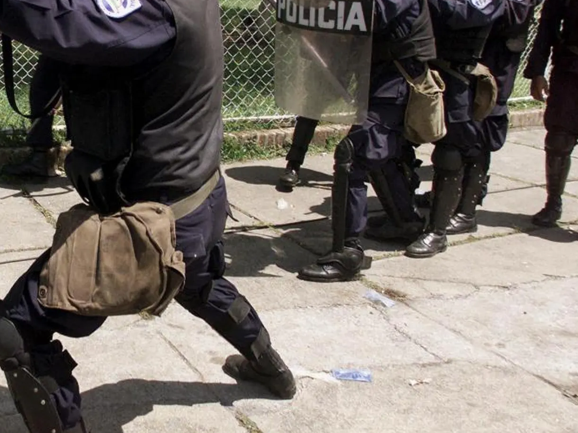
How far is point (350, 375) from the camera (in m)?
3.619
